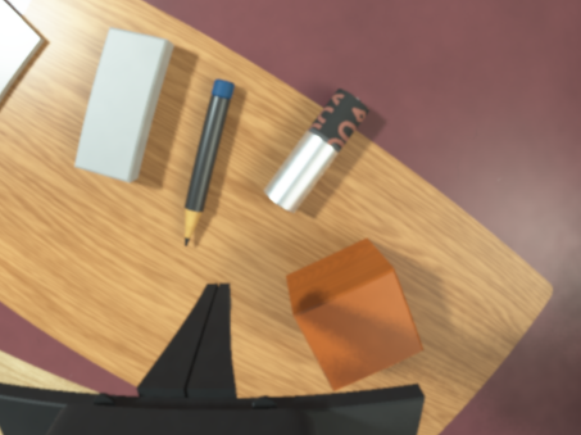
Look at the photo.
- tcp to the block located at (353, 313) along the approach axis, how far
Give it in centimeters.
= 3.1
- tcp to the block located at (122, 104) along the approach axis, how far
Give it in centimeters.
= 6.6
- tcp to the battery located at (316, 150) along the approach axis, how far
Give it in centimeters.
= 6.4
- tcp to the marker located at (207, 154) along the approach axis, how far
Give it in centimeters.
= 7.4
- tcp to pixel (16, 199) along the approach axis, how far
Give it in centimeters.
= 8.4
